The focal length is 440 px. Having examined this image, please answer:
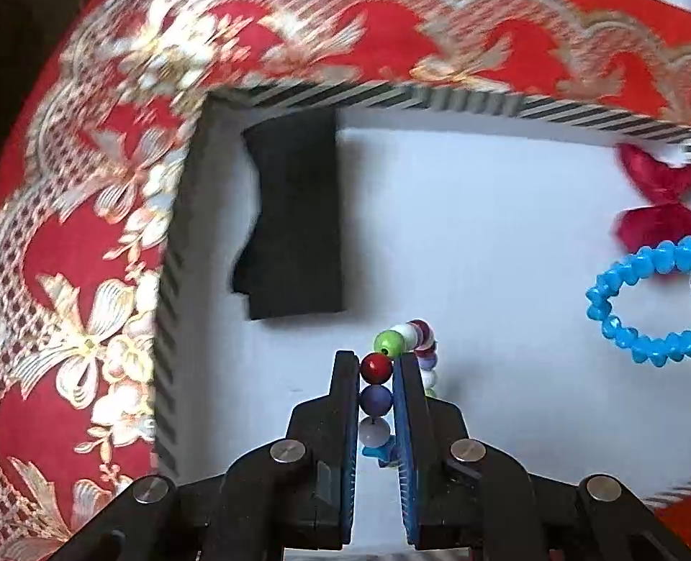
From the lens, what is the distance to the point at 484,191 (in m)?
0.236

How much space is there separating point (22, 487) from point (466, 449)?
223 mm

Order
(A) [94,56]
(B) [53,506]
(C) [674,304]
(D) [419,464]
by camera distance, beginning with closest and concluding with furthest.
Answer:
(D) [419,464], (B) [53,506], (C) [674,304], (A) [94,56]

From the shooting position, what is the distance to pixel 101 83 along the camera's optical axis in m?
0.260

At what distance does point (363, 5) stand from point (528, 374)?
0.854 feet

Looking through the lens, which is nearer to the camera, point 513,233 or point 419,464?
point 419,464

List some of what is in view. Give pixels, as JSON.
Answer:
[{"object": "dark beaded ring", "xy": [377, 400]}, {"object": "blue bead bracelet", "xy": [652, 306]}, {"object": "mixed-colour bead bracelet", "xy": [402, 344]}]

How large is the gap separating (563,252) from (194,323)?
0.194 m

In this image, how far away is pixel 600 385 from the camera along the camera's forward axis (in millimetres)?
198

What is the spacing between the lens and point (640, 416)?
19.2 centimetres

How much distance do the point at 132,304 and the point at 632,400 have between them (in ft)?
0.868

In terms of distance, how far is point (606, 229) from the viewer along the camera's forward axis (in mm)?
232

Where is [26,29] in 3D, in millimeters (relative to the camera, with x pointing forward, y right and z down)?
(342, -363, -272)

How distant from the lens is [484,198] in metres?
0.235

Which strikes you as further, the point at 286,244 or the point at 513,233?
the point at 513,233

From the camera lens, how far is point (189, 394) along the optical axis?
7.07 inches

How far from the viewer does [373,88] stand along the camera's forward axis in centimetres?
21.9

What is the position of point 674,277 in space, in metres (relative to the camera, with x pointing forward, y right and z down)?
(0.222, 0.205, 0.001)
